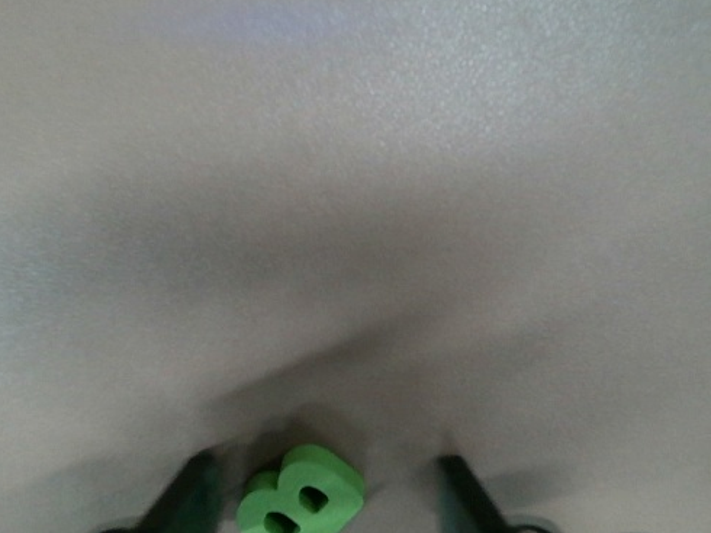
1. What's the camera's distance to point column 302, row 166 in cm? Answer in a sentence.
Relative to the camera, point column 302, row 166 sits at a depth of 13.2 centimetres.
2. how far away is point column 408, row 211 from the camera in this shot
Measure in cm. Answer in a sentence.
The estimated depth of point column 408, row 211 from the camera is 13.3 centimetres.
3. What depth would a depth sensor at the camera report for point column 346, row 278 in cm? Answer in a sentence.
In camera coordinates, point column 346, row 278 has a depth of 13.7 centimetres.
